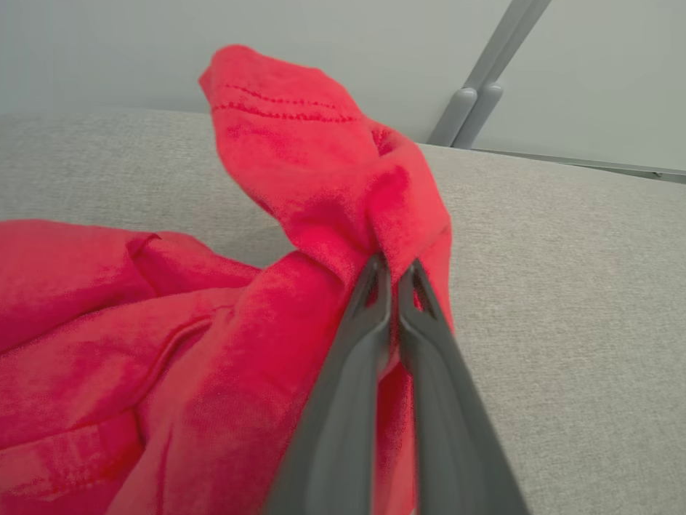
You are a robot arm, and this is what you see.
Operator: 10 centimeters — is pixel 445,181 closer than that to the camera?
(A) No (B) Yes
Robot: (A) No
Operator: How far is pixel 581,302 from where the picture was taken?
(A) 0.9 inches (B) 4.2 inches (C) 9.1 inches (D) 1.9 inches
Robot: (C) 9.1 inches
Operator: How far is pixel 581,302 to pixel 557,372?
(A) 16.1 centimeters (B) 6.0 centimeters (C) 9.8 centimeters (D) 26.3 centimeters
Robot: (B) 6.0 centimeters
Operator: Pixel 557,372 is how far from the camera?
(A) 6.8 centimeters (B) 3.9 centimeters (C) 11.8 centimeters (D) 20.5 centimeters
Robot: (D) 20.5 centimeters
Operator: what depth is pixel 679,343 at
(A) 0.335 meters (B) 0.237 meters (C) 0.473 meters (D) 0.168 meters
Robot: (B) 0.237 meters
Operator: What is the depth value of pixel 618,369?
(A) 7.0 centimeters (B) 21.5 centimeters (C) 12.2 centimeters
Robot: (B) 21.5 centimeters
